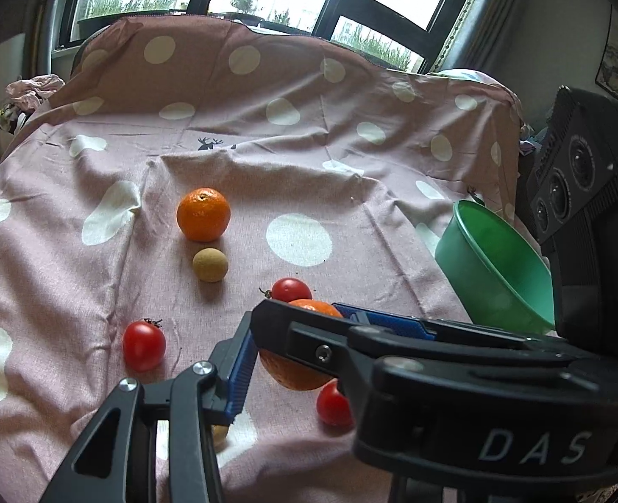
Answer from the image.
Depth of the green bowl @ column 491, row 265 from the viewer? Answer in a sentence.
The distance from the camera to the green bowl @ column 491, row 265 is 0.185 m.
What's the camera depth reading for the point at column 318, row 180? Answer in a sentence.
Along the camera's viewing axis, the point at column 318, row 180 is 0.302 m out.
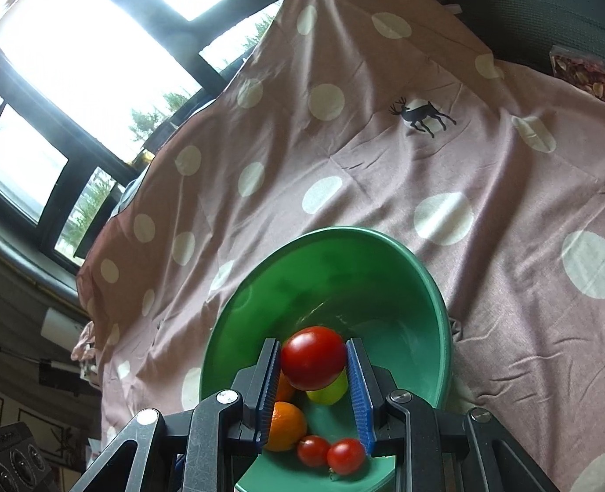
Depth of the bowl @ column 403, row 327 from the viewer? Answer in a sentence.
The distance from the camera to the bowl @ column 403, row 327 is 0.198 m.
What's the camera depth reading for the point at column 268, row 82? Answer in a sentence.
Along the camera's viewing axis, the point at column 268, row 82 is 0.479 m out.
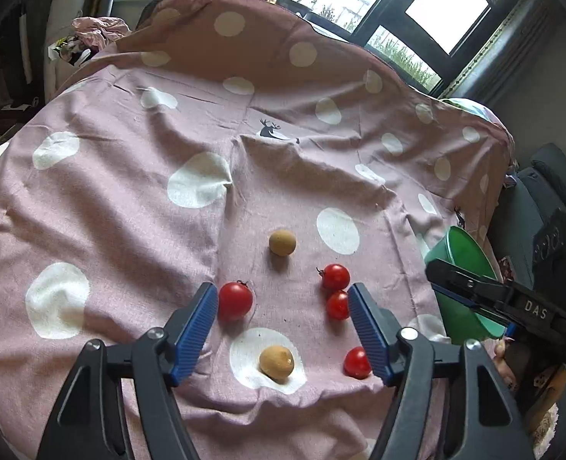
Depth of the tan fruit @ column 276, row 362 from the viewer? Answer in a sentence.
The distance from the camera to the tan fruit @ column 276, row 362 is 0.153 m.
What's the camera depth reading for the point at column 213, row 189? Answer in a sentence.
Along the camera's viewing axis, the point at column 213, row 189 is 0.211 m out.
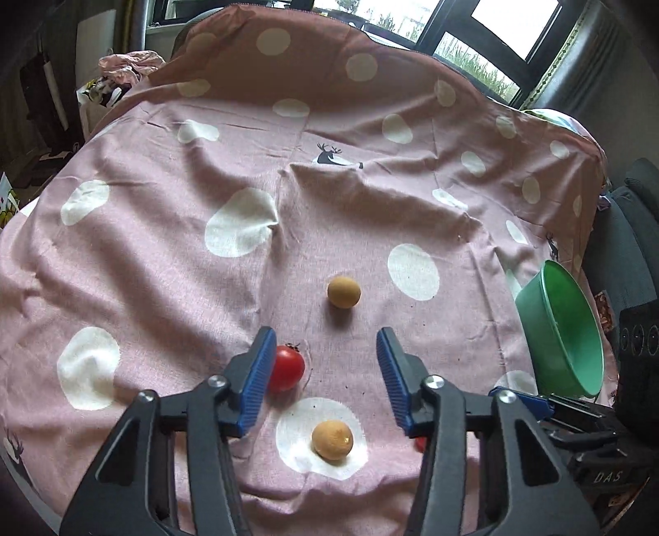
Depth of the point at column 362, row 465 from the viewer? Answer in a sentence.
The distance from the camera to the point at column 362, row 465 is 0.124 m.
What's the camera depth reading for the glossy red cherry tomato @ column 288, row 368? Answer in a sentence.
Along the camera's viewing axis, the glossy red cherry tomato @ column 288, row 368 is 0.149 m out.
